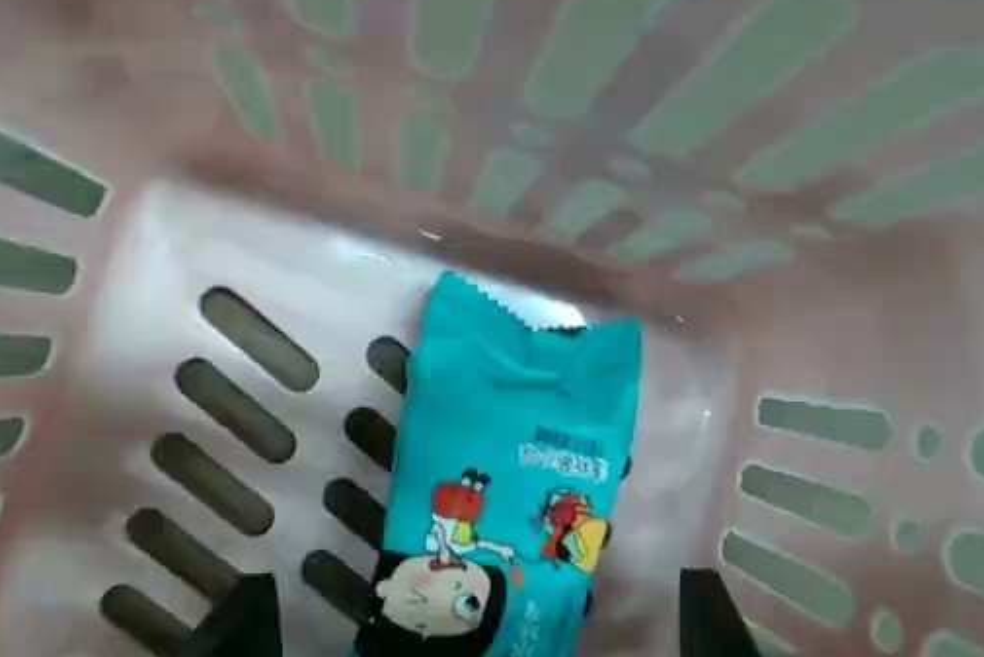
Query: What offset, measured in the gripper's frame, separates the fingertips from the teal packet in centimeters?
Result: That's 0.1 cm right, 1.2 cm up and 0.2 cm back.
